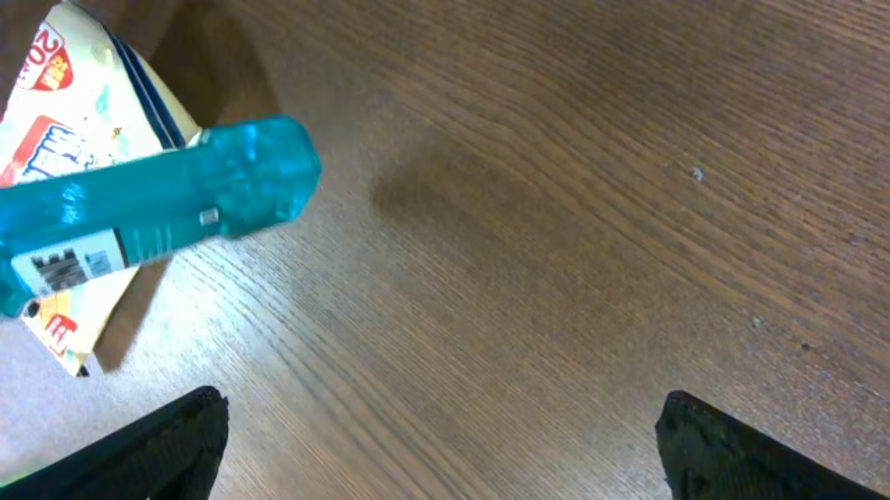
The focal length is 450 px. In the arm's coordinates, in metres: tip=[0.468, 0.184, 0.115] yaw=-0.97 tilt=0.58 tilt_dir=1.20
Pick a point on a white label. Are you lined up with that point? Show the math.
White label: at (60, 265)
Going straight down, the gripper lands at: (533, 335)
Gap right in the image ≈ -0.138 m
Gap up in the image ≈ 0.030 m
Image right, in the arm's axes = (cos(yaw), sin(yaw)) = (cos(-0.97), sin(-0.97)) = (0.565, -0.825)
Image up, in the arm's axes = (-sin(yaw), cos(yaw)) = (0.825, 0.565)
Move = gap right × image right + gap up × image up = -0.138 × (0.565, -0.825) + 0.030 × (0.825, 0.565) = (-0.053, 0.131) m
Target = tip + move = (0.468, 0.184) + (-0.053, 0.131) = (0.415, 0.315) m
Length of the move = √((-0.053)² + 0.131²) = 0.141 m
Lined up (within 0.02 m)? 0.141 ≥ 0.02, so no
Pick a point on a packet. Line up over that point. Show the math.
Packet: at (93, 117)
Going straight down, the gripper lands at: (533, 335)
Gap right in the image ≈ -0.256 m
Gap up in the image ≈ 0.121 m
Image right, in the arm's axes = (cos(yaw), sin(yaw)) = (cos(-0.97), sin(-0.97)) = (0.565, -0.825)
Image up, in the arm's axes = (-sin(yaw), cos(yaw)) = (0.825, 0.565)
Move = gap right × image right + gap up × image up = -0.256 × (0.565, -0.825) + 0.121 × (0.825, 0.565) = (-0.045, 0.280) m
Target = tip + move = (0.468, 0.184) + (-0.045, 0.280) = (0.423, 0.464) m
Length of the move = √((-0.045)² + 0.280²) = 0.284 m
Lined up before moving (within 0.02 m)? 0.284 ≥ 0.02, so no
